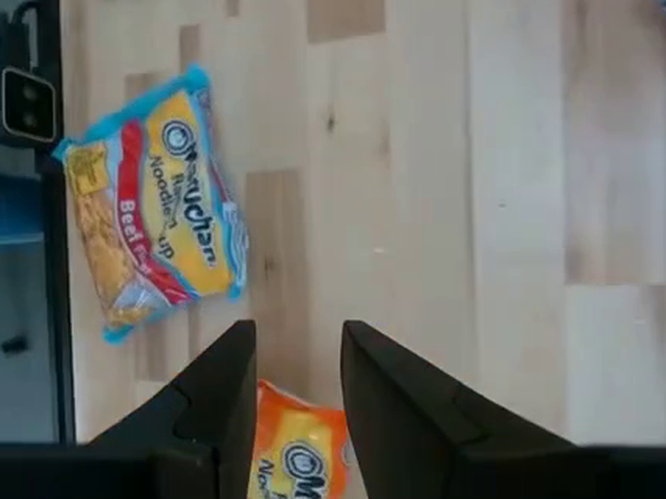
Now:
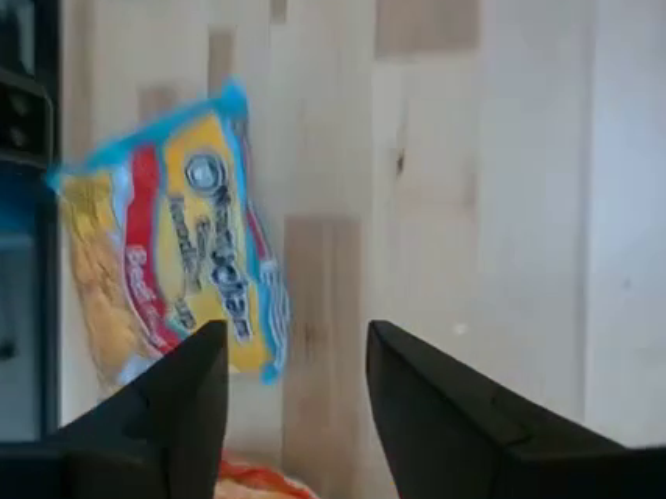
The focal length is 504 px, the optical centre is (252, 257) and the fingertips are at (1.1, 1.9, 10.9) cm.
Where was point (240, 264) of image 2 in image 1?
[206, 205]
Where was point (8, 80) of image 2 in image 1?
[20, 72]
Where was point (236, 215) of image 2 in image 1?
[202, 167]
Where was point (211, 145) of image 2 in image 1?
[181, 114]
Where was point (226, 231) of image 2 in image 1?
[194, 179]
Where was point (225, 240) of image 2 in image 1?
[193, 186]
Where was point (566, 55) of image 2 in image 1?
[451, 33]
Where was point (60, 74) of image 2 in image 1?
[61, 67]
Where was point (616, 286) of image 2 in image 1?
[495, 206]
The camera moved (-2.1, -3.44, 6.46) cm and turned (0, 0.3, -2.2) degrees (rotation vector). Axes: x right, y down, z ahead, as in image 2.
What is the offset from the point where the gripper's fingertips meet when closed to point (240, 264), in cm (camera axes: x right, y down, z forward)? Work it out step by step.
Same point in image 1: (206, 205)
Lens distortion: small
Without the rotation = (206, 205) rotated by (0, -0.3, 2.2) degrees = (205, 203)
Parallax in y = 203 - 264 = -61 px
Pixels from centre = 203 - 257 = -54 px
Depth = (focal length * move down - pixels from centre * move ahead) / parallax = (504 * (-3.44) - (-54) * 6.46) / (-61) = (-1733.76 - (-348.84)) / (-61) = -1384.92 / (-61) = 22.7 cm
Right of the camera = (x - centre x) * depth / focal length = (240 - 252) * 22.7 / 504 = -0.5 cm
Down from the camera = (y - centre y) * depth / focal length = (264 - 257) * 22.7 / 504 = 0.3 cm
From the fingertips = (right, down, depth) - fingertips = (-0.5, 0.3, 22.7) - (1.1, 1.9, 10.9) = (-1.6, -1.6, 11.8) cm
Between the fingers? no
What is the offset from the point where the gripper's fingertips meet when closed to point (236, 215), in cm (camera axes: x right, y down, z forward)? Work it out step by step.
Same point in image 1: (202, 167)
Lens distortion: small
Without the rotation = (202, 167) rotated by (0, -0.3, 2.2) degrees = (203, 165)
Parallax in y = 165 - 215 = -50 px
Pixels from centre = 165 - 257 = -92 px
Depth = (focal length * move down - pixels from centre * move ahead) / parallax = (504 * (-3.44) - (-92) * 6.46) / (-50) = (-1733.76 - (-594.32)) / (-50) = -1139.44 / (-50) = 22.8 cm
Right of the camera = (x - centre x) * depth / focal length = (236 - 252) * 22.8 / 504 = -0.7 cm
Down from the camera = (y - centre y) * depth / focal length = (215 - 257) * 22.8 / 504 = -1.9 cm
From the fingertips = (right, down, depth) - fingertips = (-0.7, -1.9, 22.8) - (1.1, 1.9, 10.9) = (-1.8, -3.8, 11.9) cm
Between the fingers? no
